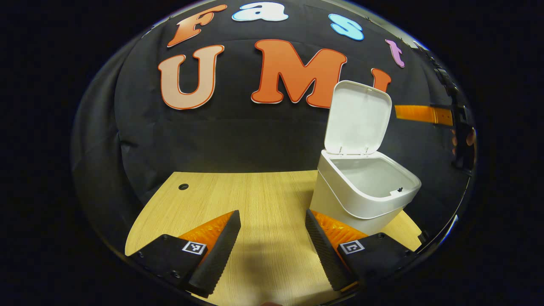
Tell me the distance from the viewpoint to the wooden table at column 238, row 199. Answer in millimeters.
480 millimetres
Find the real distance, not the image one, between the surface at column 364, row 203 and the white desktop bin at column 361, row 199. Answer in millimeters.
8 millimetres
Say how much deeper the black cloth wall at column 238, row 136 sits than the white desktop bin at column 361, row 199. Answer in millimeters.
387 millimetres
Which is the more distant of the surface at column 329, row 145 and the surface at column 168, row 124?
the surface at column 168, row 124
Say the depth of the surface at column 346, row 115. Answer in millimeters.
256 millimetres
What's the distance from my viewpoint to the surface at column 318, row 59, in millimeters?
374 millimetres
